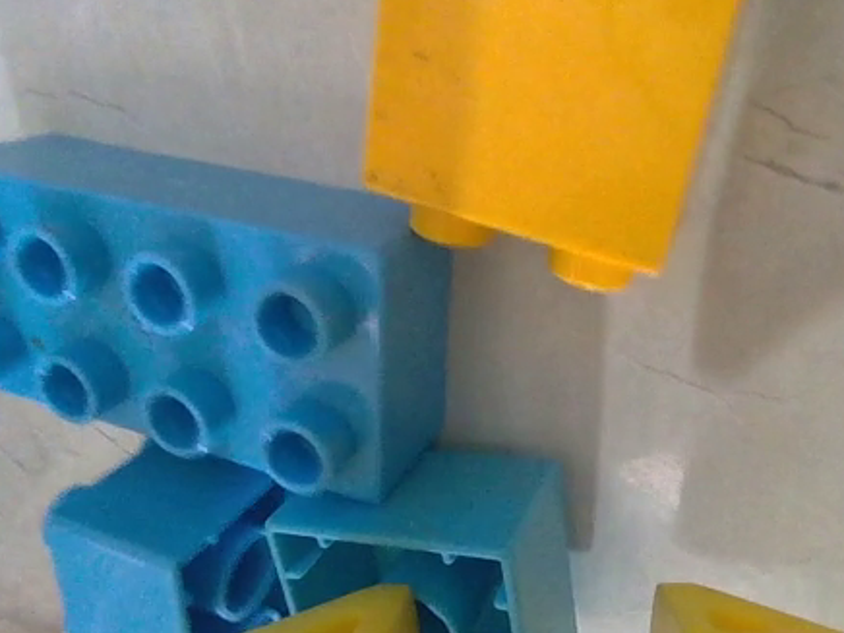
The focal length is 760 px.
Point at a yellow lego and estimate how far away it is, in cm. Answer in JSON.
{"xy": [562, 45], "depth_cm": 6.5}
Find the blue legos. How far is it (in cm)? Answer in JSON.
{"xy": [184, 335], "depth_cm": 8.6}
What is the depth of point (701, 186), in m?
0.081
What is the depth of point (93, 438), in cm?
13.1
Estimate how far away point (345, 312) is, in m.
0.079
